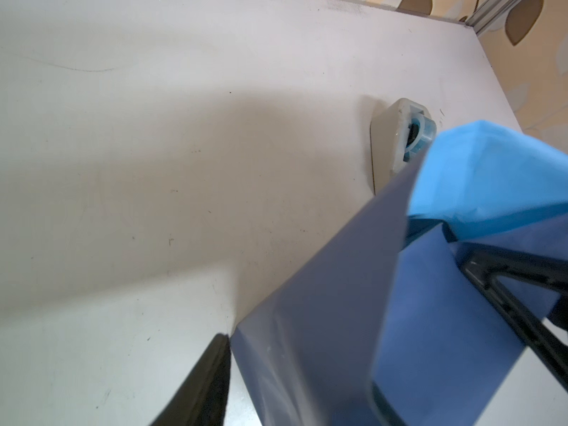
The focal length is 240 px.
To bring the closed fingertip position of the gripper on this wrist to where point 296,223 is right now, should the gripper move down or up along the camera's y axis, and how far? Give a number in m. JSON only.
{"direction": "up", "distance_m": 0.040}

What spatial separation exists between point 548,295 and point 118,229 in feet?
0.946

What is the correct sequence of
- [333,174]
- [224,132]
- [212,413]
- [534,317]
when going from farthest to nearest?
[333,174] > [224,132] > [534,317] > [212,413]

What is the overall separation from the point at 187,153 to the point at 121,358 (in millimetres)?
168

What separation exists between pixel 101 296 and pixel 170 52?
0.236 m

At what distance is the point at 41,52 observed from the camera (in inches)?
8.38

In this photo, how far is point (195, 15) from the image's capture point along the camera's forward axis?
280 millimetres

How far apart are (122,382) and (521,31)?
859 mm

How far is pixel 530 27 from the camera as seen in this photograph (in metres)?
0.503

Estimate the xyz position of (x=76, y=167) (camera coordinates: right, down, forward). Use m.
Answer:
(-0.176, -0.036, 0.198)

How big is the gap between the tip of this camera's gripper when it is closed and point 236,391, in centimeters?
13.5

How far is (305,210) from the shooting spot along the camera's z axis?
26.0 cm

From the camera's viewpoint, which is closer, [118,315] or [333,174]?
[118,315]

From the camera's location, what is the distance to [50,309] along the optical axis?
0.558 ft

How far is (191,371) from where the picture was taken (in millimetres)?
73

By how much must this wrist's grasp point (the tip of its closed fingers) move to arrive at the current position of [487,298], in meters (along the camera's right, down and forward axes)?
(0.118, -0.004, 0.043)

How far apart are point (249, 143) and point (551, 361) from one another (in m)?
0.262

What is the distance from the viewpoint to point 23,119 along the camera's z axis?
195 millimetres

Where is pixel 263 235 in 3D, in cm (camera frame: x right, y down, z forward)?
(-2.0, 2.1, 23.6)

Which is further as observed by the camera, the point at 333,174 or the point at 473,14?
the point at 473,14

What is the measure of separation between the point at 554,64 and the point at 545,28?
7.1 cm

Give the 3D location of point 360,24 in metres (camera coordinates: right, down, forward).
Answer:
(0.125, -0.288, 0.389)

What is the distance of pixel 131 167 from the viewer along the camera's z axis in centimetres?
21.2

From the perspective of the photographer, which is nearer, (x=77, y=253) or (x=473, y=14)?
(x=77, y=253)

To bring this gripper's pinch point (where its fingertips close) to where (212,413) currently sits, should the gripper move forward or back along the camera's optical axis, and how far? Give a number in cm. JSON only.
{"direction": "back", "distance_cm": 1.9}

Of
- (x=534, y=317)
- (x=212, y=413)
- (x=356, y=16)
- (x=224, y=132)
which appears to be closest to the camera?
(x=212, y=413)

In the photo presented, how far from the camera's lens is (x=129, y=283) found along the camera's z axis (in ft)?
0.622
